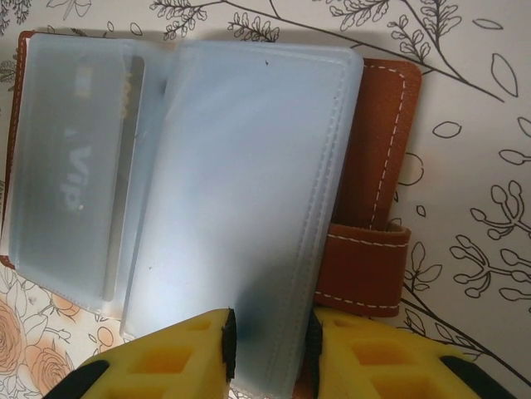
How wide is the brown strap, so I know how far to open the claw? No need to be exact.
0.02 metres
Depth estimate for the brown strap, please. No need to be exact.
0.08 metres
